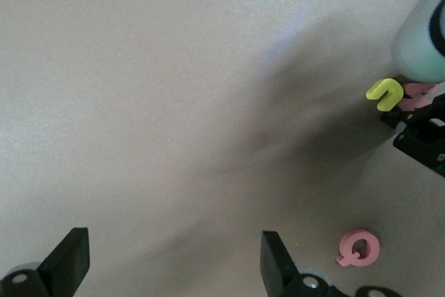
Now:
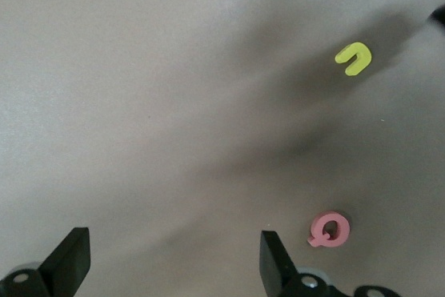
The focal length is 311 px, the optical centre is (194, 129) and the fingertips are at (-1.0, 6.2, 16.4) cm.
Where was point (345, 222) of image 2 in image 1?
[375, 241]
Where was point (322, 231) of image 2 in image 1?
[351, 249]
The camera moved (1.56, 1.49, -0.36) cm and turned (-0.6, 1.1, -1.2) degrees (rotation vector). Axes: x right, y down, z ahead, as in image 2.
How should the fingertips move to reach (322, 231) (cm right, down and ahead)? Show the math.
In image 1: (351, 249)
Lens distortion: small, but the parallax is too slight for a reliable depth
Estimated depth ≈ 27.7 cm
Right of the camera = (x − centre x) × depth ÷ focal length = (322 − 194) × 27.7 ÷ 311 = 11.4 cm
Down from the camera = (y − centre y) × depth ÷ focal length = (231 − 129) × 27.7 ÷ 311 = 9.1 cm
From the fingertips = (right, down, depth) − fingertips = (11.4, 9.1, 27.7) − (-1.0, 6.2, 16.4) = (12.4, 2.9, 11.3) cm
If I closed now, would that point be between the fingertips? no
